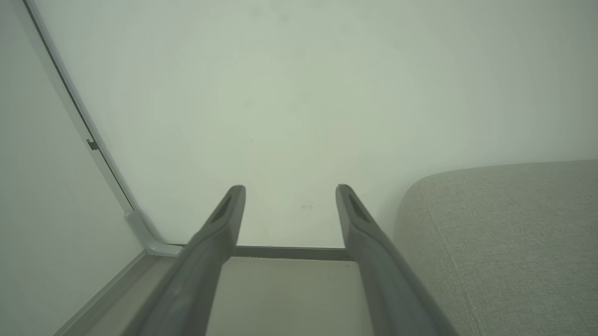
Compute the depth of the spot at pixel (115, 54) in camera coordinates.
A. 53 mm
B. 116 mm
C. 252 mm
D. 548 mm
D

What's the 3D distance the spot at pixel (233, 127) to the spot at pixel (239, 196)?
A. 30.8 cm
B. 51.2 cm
B

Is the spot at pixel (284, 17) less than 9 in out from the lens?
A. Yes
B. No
B

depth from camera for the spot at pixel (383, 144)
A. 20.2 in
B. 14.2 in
A

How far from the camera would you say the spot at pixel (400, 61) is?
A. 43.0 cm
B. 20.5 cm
A

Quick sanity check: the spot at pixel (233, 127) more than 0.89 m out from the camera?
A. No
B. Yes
A

